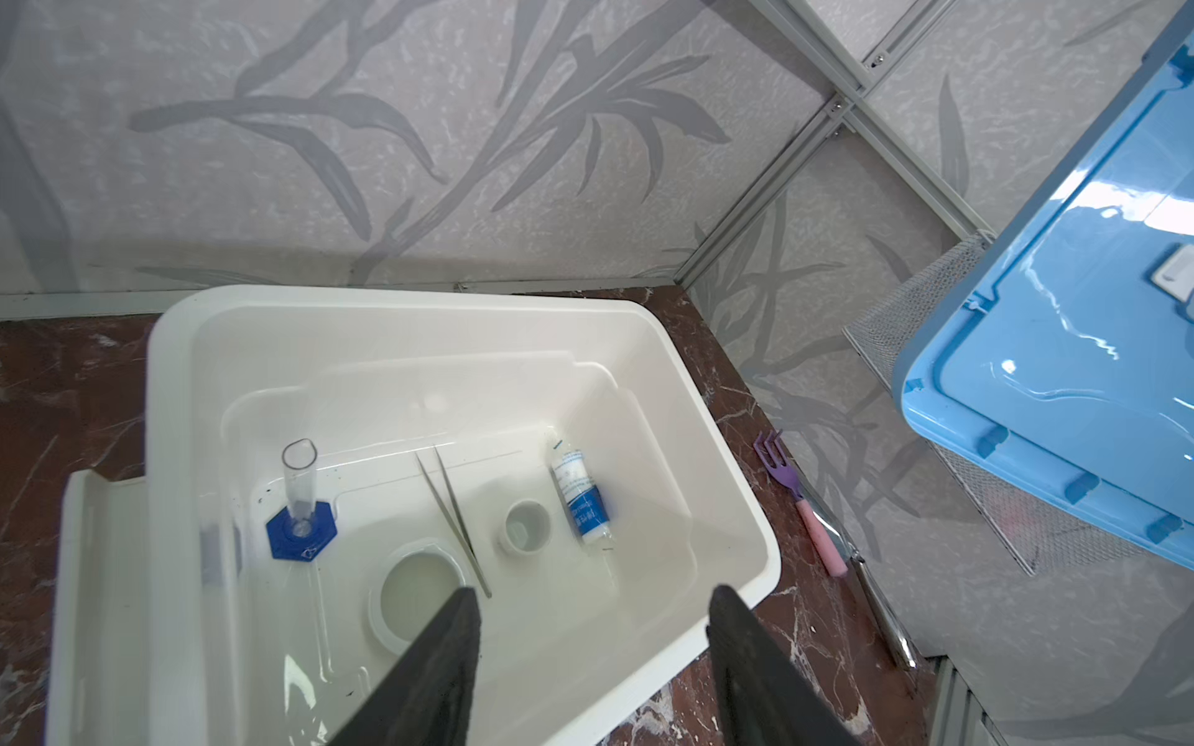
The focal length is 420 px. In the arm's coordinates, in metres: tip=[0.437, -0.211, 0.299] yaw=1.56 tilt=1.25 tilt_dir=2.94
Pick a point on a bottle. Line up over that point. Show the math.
Bottle: pixel (580, 498)
Where the gripper would land: (374, 723)
Error right in the image ≈ 0.135 m
Error up in the image ≈ 0.167 m
Image right, in the arm's axes = (cos(yaw), sin(yaw)) = (cos(1.56), sin(1.56)) = (0.011, 1.000)
Image up, in the arm's axes = (-sin(yaw), cos(yaw)) = (-1.000, 0.011)
Move = error right × image right + error up × image up = 0.135 × (0.011, 1.000) + 0.167 × (-1.000, 0.011) = (-0.166, 0.137) m
New position = tip + move = (0.437, -0.211) + (-0.166, 0.137) = (0.271, -0.074) m
Length of the move = √((-0.166)² + 0.137²) = 0.215 m
Lined up before moving (within 0.02 m)? 0.215 ≥ 0.02, so no
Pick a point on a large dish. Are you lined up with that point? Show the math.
Large dish: pixel (420, 594)
Where the gripper would land: (374, 723)
Error right in the image ≈ 0.008 m
Error up in the image ≈ 0.072 m
Image right, in the arm's axes = (cos(yaw), sin(yaw)) = (cos(1.56), sin(1.56)) = (0.011, 1.000)
Image up, in the arm's axes = (-sin(yaw), cos(yaw)) = (-1.000, 0.011)
Move = error right × image right + error up × image up = 0.008 × (0.011, 1.000) + 0.072 × (-1.000, 0.011) = (-0.072, 0.009) m
New position = tip + move = (0.437, -0.211) + (-0.072, 0.009) = (0.365, -0.202) m
Length of the move = √((-0.072)² + 0.009²) = 0.073 m
Lined up (within 0.02 m)? 0.073 ≥ 0.02, so no
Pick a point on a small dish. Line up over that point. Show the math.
Small dish: pixel (526, 526)
Where the gripper would land: (374, 723)
Error right in the image ≈ 0.090 m
Error up in the image ≈ 0.141 m
Image right, in the arm's axes = (cos(yaw), sin(yaw)) = (cos(1.56), sin(1.56)) = (0.011, 1.000)
Image up, in the arm's axes = (-sin(yaw), cos(yaw)) = (-1.000, 0.011)
Move = error right × image right + error up × image up = 0.090 × (0.011, 1.000) + 0.141 × (-1.000, 0.011) = (-0.140, 0.092) m
New position = tip + move = (0.437, -0.211) + (-0.140, 0.092) = (0.297, -0.119) m
Length of the move = √((-0.140)² + 0.092²) = 0.168 m
Lined up before moving (within 0.02 m)? 0.168 ≥ 0.02, so no
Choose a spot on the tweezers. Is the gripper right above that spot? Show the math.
Tweezers: pixel (453, 516)
Where the gripper would land: (374, 723)
Error right in the image ≈ 0.021 m
Error up in the image ≈ 0.134 m
Image right, in the arm's axes = (cos(yaw), sin(yaw)) = (cos(1.56), sin(1.56)) = (0.011, 1.000)
Image up, in the arm's axes = (-sin(yaw), cos(yaw)) = (-1.000, 0.011)
Move = error right × image right + error up × image up = 0.021 × (0.011, 1.000) + 0.134 × (-1.000, 0.011) = (-0.134, 0.022) m
New position = tip + move = (0.437, -0.211) + (-0.134, 0.022) = (0.303, -0.189) m
Length of the move = √((-0.134)² + 0.022²) = 0.136 m
Lined up (within 0.02 m)? 0.136 ≥ 0.02, so no
